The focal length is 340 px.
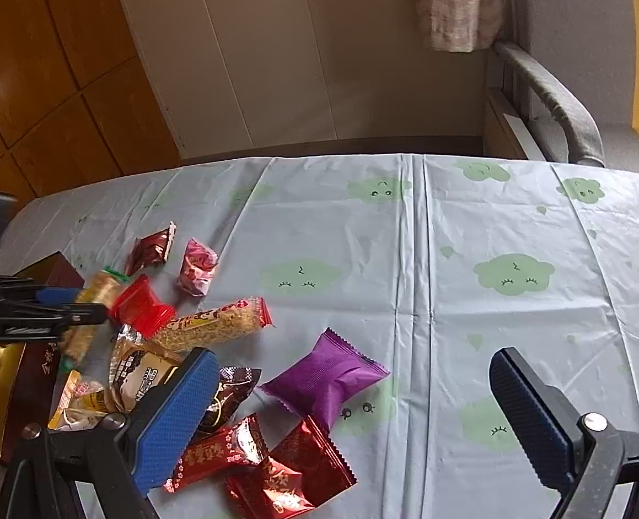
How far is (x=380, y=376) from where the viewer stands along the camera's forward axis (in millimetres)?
204

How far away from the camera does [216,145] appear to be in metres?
1.49

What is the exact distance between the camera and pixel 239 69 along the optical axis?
1.18m

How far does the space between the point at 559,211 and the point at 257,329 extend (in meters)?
0.30

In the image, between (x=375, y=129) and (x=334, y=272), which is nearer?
(x=334, y=272)

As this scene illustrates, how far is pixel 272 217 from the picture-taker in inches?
13.98

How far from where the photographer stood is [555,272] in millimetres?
236

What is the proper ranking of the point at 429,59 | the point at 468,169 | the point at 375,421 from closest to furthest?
the point at 375,421
the point at 468,169
the point at 429,59

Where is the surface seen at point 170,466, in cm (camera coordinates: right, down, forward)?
(-4.1, 5.5, 7.3)

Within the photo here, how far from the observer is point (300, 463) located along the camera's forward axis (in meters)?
0.17

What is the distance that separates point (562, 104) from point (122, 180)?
2.669ft

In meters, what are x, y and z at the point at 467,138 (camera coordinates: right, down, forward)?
(0.577, -0.483, 1.190)

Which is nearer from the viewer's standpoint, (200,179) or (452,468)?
(452,468)

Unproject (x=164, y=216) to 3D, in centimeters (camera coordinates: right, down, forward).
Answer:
(-20.3, -5.4, 40.9)

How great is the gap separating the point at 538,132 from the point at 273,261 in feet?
2.61

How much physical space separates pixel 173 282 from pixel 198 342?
109mm

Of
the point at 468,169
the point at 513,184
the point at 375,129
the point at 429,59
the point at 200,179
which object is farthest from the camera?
the point at 375,129

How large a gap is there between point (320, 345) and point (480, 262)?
0.493ft

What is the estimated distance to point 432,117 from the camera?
1.17 meters

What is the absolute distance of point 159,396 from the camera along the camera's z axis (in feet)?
0.27

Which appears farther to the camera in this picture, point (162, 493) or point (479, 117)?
point (479, 117)

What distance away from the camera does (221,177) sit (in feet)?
1.45

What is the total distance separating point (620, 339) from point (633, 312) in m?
0.03
